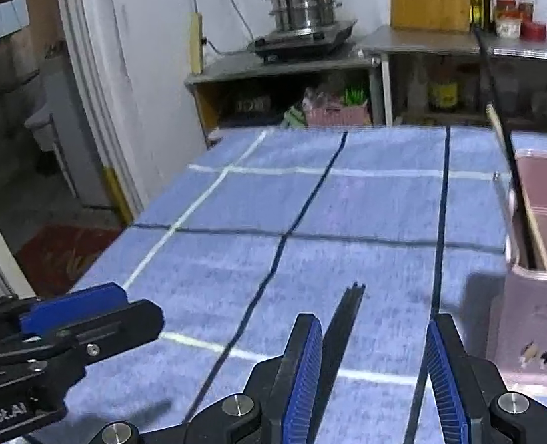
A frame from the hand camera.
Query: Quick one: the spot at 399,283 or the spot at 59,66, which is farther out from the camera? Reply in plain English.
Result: The spot at 59,66 is farther.
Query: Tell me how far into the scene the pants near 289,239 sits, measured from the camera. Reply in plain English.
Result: I can't see the pants here.
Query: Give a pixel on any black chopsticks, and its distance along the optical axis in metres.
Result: 338,331, 0.33 meters
